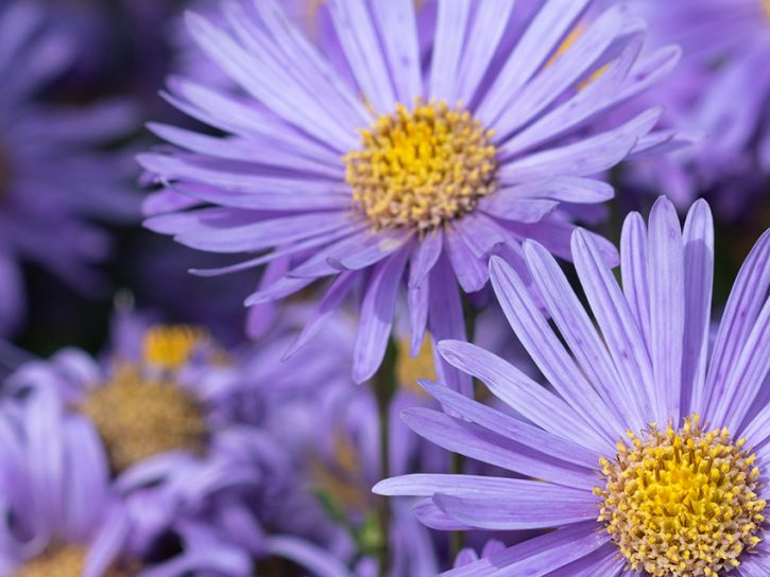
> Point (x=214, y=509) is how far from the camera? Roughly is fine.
227 millimeters.
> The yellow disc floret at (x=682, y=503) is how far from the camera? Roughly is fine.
182 millimeters.
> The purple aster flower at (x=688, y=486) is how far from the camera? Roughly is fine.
183 millimeters.
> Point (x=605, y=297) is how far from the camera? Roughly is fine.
182 millimeters.
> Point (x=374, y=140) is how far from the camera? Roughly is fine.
207 millimeters.
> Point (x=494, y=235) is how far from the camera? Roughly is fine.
193 millimeters.
